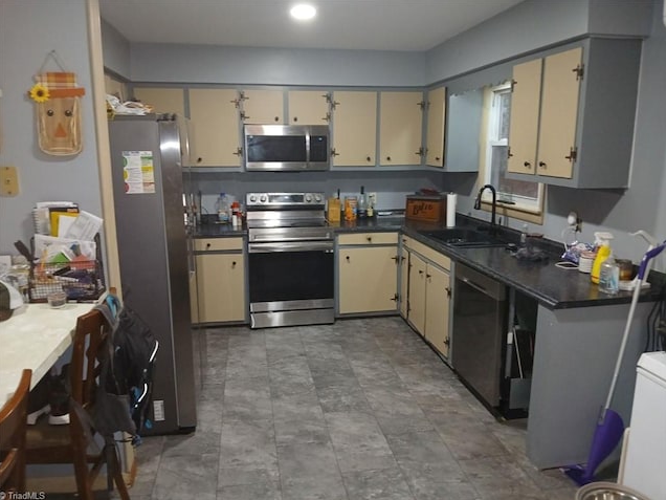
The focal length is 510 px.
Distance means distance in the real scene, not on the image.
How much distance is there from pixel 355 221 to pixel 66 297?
3.12 metres

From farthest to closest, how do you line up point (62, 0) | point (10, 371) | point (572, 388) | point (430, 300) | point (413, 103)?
point (413, 103) → point (430, 300) → point (572, 388) → point (62, 0) → point (10, 371)

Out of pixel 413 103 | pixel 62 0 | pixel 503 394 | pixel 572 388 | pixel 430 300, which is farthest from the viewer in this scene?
pixel 413 103

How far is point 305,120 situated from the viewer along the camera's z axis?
468 cm

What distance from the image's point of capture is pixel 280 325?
4523 mm

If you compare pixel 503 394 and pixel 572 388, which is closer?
pixel 572 388

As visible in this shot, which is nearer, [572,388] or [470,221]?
[572,388]

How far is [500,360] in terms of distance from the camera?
295 cm

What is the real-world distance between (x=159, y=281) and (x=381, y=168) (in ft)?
9.19

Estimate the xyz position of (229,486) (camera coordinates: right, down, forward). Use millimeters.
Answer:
(-491, 1126, 2425)

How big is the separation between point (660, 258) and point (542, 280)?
578 mm

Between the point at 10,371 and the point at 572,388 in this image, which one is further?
the point at 572,388

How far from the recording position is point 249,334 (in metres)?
4.38

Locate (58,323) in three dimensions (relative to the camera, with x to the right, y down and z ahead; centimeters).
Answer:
(-100, 27, 185)

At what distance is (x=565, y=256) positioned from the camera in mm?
3115

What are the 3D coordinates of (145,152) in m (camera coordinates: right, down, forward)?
(-0.93, -0.48, 2.53)

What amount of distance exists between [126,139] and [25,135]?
0.48 m

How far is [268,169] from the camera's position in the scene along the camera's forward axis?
4.63 m

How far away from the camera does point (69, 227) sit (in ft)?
6.97

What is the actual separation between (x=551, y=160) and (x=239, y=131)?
2.72 m

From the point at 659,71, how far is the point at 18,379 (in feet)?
10.1

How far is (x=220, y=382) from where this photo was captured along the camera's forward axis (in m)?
3.50

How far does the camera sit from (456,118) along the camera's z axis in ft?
14.3
